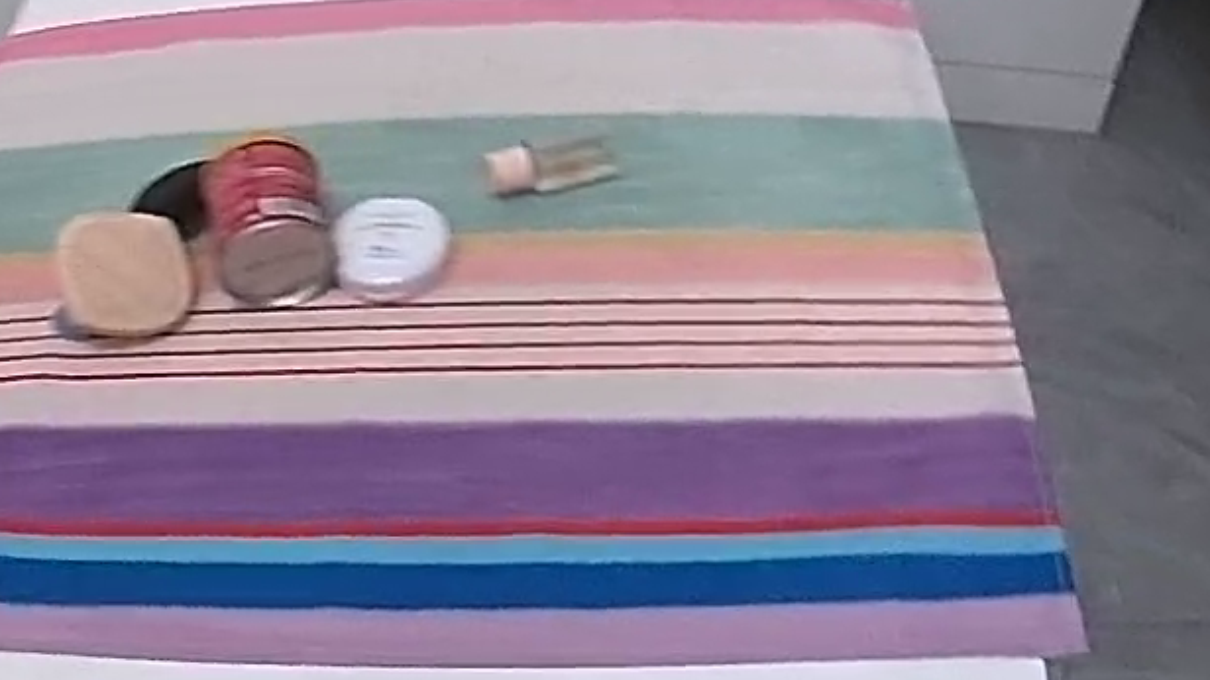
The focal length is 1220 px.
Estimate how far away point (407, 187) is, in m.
0.596
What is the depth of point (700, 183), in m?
0.587
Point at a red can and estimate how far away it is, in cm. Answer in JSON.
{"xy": [274, 213], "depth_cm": 52.2}
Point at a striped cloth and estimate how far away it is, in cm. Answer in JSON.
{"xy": [423, 500], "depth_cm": 49.6}
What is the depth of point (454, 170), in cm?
60.2
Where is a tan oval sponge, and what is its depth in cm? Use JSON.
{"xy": [124, 276], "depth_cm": 54.4}
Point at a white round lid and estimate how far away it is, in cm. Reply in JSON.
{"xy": [389, 244], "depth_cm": 55.6}
